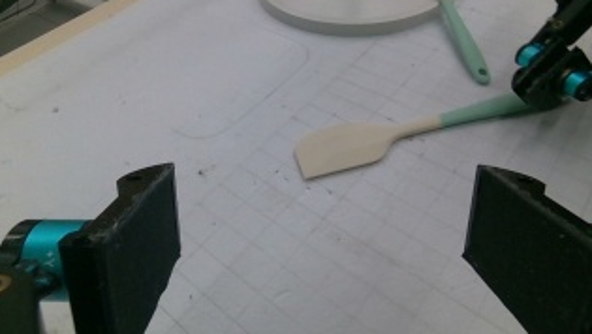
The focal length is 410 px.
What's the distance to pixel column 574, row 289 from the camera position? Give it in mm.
Roughly 69 mm from the viewpoint.
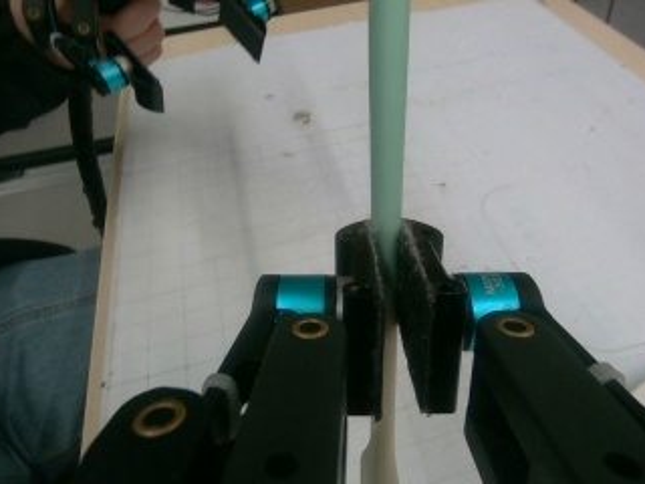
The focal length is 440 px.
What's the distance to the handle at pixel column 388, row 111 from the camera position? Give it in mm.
Roughly 85 mm from the viewpoint.
